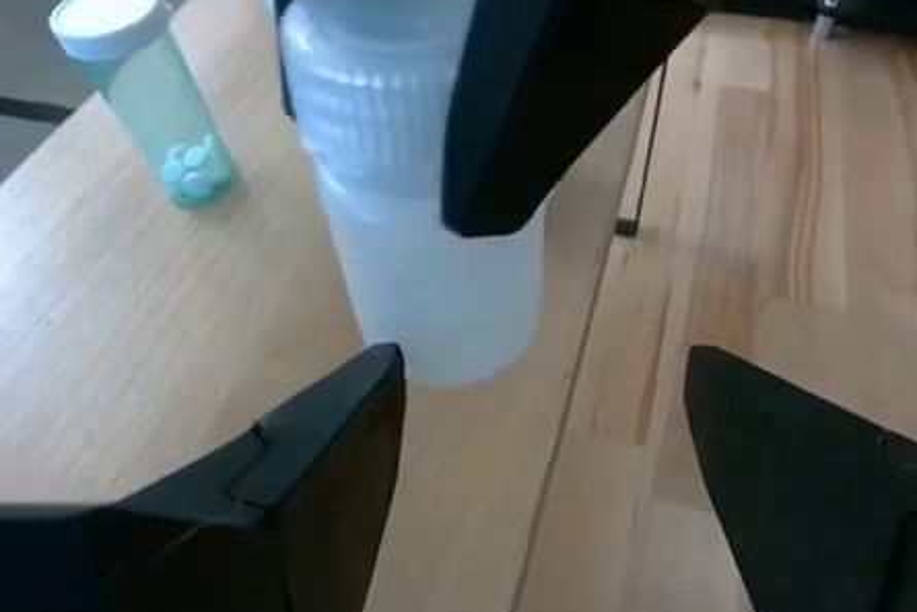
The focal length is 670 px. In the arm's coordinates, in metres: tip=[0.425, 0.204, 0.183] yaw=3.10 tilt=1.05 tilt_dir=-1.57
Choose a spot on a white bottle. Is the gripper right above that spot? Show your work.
White bottle: at (374, 27)
Spot straight below the gripper: (560, 377)
Error right in the image ≈ -0.023 m
Error up in the image ≈ 0.023 m
Image right, in the arm's axes = (cos(yaw), sin(yaw)) = (cos(3.10), sin(3.10)) = (-0.999, 0.042)
Image up, in the arm's axes = (-sin(yaw), cos(yaw)) = (-0.042, -0.999)
Move = error right × image right + error up × image up = -0.023 × (-0.999, 0.042) + 0.023 × (-0.042, -0.999) = (0.022, -0.024) m
Target = tip + move = (0.425, 0.204) + (0.022, -0.024) = (0.447, 0.180) m
Distance to move = √(0.022² + (-0.024)²) = 0.033 m
Lined up (within 0.02 m)? 0.033 ≥ 0.02, so no
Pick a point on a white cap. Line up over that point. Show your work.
White cap: at (112, 17)
Spot straight below the gripper: (560, 377)
Error right in the image ≈ -0.105 m
Error up in the image ≈ 0.096 m
Image right, in the arm's axes = (cos(yaw), sin(yaw)) = (cos(3.10), sin(3.10)) = (-0.999, 0.042)
Image up, in the arm's axes = (-sin(yaw), cos(yaw)) = (-0.042, -0.999)
Move = error right × image right + error up × image up = -0.105 × (-0.999, 0.042) + 0.096 × (-0.042, -0.999) = (0.101, -0.100) m
Target = tip + move = (0.425, 0.204) + (0.101, -0.100) = (0.526, 0.104) m
Distance to move = √(0.101² + (-0.100)²) = 0.142 m
Lined up before moving (within 0.02 m)? 0.142 ≥ 0.02, so no
